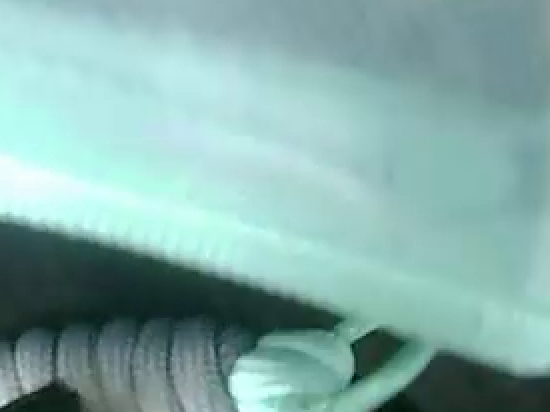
**Question:** Please tell me the depth of the pouch hem at <103, 155> as seen from the camera. Use inches. A rough figure will do.
**Answer:** 4 inches

**Question:** What depth does the camera see the spot at pixel <157, 123> at, in inches? A rough figure will do.
**Answer:** 4 inches

**Question:** What's the camera's distance to the spot at pixel <277, 93>, in inches? A rough figure will do.
**Answer:** 4 inches

**Question:** distance camera the spot at pixel <45, 289>
Use inches. A rough figure will do.
**Answer:** 5 inches

